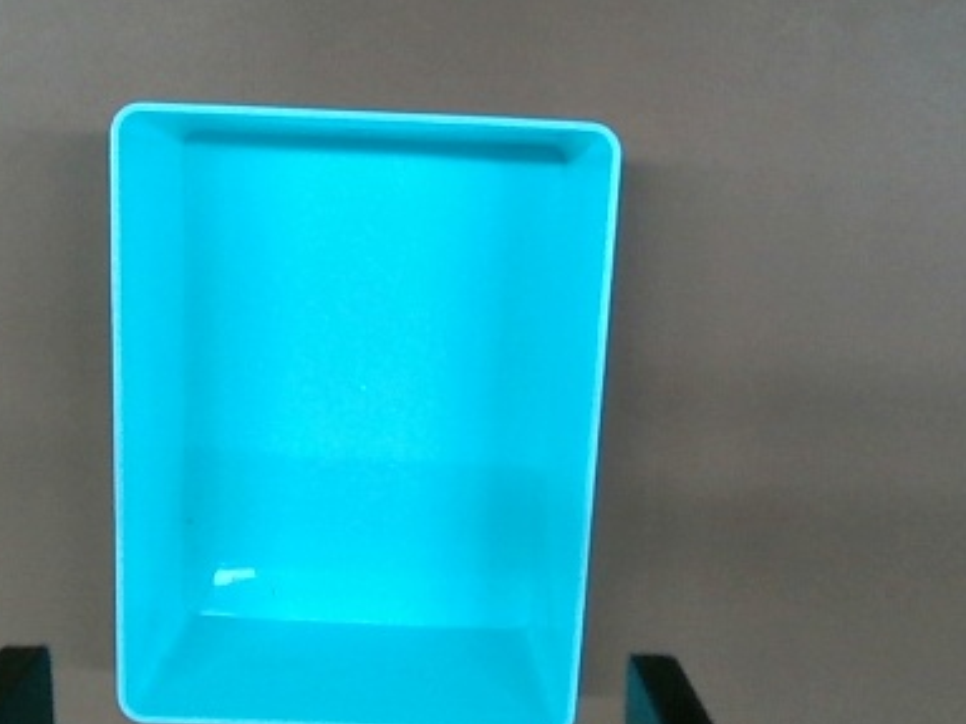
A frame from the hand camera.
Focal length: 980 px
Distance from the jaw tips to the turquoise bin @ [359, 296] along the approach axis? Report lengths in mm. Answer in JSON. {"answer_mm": 413}
